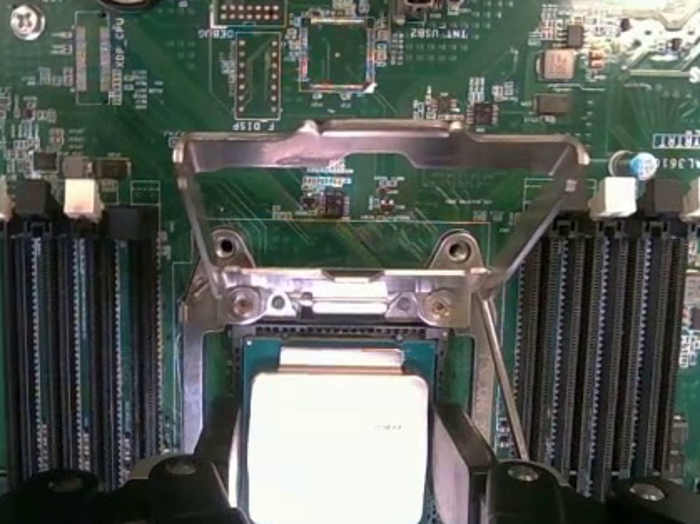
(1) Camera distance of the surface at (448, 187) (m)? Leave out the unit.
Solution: 0.158
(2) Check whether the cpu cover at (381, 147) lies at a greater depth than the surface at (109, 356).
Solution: nope
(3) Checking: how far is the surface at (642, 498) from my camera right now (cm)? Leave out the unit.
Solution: 10.5
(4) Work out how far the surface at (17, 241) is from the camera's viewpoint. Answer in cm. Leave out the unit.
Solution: 14.5
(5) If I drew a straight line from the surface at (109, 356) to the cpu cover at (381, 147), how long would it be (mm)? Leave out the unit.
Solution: 95
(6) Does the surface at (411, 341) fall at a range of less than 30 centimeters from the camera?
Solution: yep
